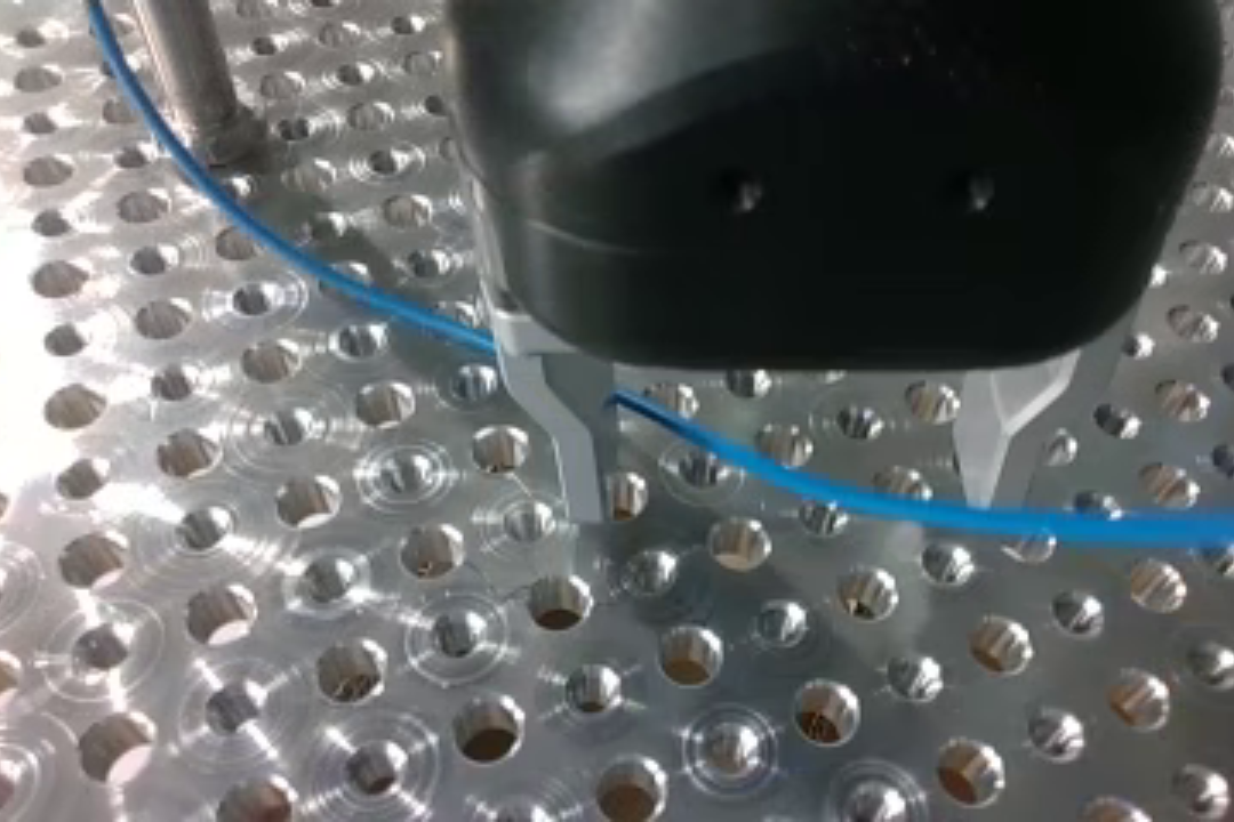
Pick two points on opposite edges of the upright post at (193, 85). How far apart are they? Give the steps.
Actual size ≈ 1.2 cm
Edges: (165, 98), (227, 71)
Apparent size = √((227 − 165)² + (98 − 71)²) = 68 px
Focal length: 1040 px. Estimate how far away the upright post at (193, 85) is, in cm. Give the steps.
Depth = focal length × actual size / apparent size = 1040 × 1.2 / 68 = 18.4 cm
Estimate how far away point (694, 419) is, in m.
0.169
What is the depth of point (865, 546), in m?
0.158
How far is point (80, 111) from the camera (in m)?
0.197
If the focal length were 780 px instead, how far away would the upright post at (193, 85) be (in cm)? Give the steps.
Depth = focal length × actual size / apparent size = 780 × 1.2 / 68 = 13.8 cm
